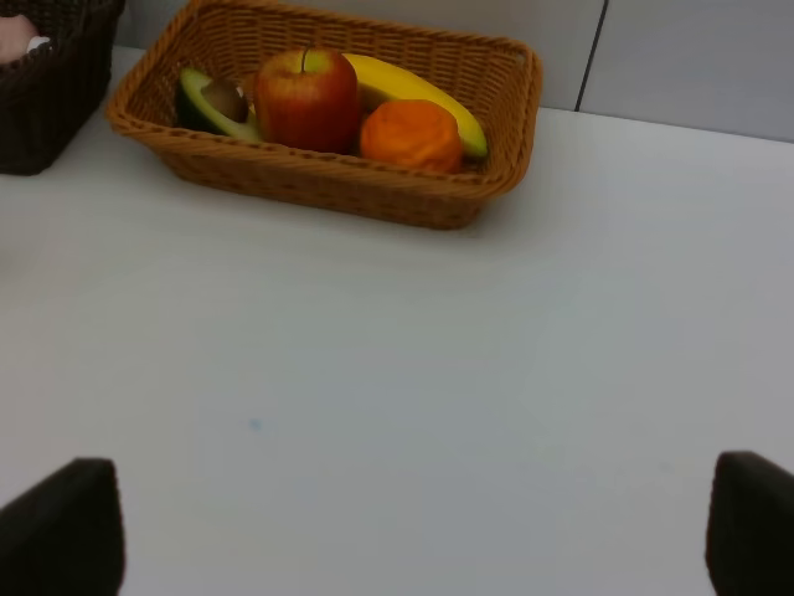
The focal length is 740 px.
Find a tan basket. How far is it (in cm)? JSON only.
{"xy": [519, 86], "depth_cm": 58.5}
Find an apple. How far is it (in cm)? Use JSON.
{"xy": [307, 99], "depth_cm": 52.5}
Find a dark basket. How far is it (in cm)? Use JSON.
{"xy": [50, 86], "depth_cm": 53.1}
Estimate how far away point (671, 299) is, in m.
0.53
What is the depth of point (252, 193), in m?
0.56
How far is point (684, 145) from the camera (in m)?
0.65
